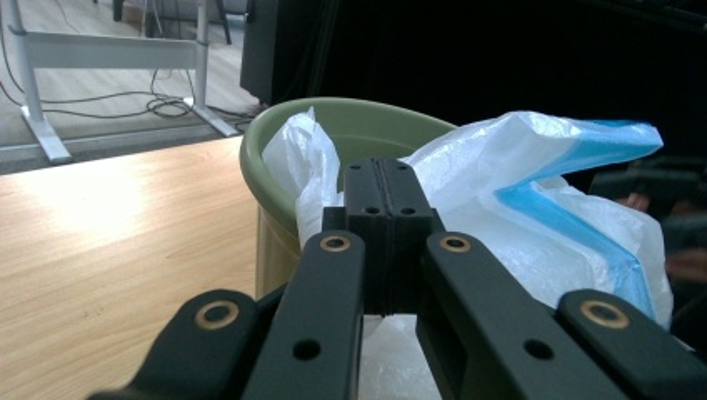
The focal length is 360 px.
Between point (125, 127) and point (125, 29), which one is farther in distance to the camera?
point (125, 29)

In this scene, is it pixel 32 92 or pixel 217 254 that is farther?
pixel 32 92

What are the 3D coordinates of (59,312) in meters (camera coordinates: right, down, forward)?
(-0.239, 0.091, 0.291)

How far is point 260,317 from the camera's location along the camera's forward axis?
2.48 inches

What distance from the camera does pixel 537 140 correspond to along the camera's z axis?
14.2 centimetres

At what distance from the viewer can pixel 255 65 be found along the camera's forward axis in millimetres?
2017

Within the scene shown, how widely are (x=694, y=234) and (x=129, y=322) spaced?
1.460ft

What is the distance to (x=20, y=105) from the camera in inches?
63.36

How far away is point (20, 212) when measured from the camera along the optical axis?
0.366 metres

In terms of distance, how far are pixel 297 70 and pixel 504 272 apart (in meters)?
1.955

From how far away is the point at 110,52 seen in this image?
1.588 m

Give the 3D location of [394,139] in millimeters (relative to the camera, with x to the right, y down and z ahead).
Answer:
(36, -54, 320)

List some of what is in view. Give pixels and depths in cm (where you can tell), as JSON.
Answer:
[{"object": "bin", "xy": [272, 129]}, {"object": "bag", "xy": [532, 182], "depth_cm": 15.3}]

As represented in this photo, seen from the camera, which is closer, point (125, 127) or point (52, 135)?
point (52, 135)

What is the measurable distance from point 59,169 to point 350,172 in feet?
1.574

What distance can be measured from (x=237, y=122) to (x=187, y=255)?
6.072 feet

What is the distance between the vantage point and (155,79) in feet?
7.400

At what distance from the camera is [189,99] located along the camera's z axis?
2110 millimetres
